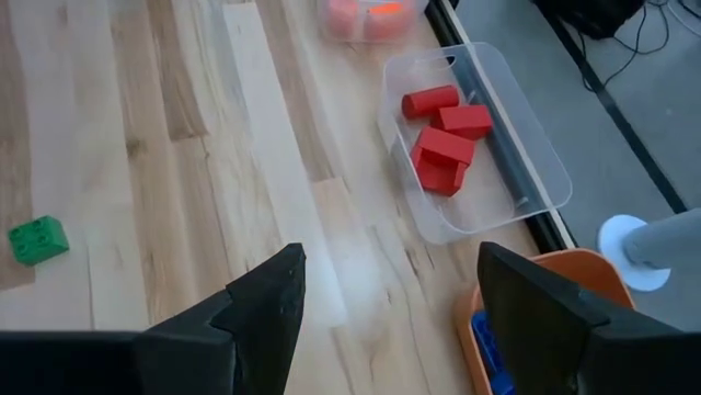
Estimate the red block @ (x=463, y=121)'s real width, not how big it looks in the image. I need it in m. No need to be exact. approximately 0.03 m
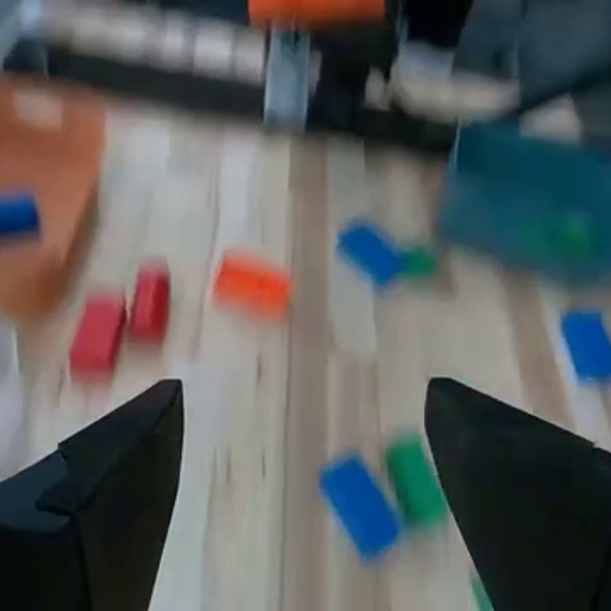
Estimate the blue block @ (x=367, y=515)'s real width, not how big it looks in the image. I need it in m. No need to be exact. approximately 0.03 m
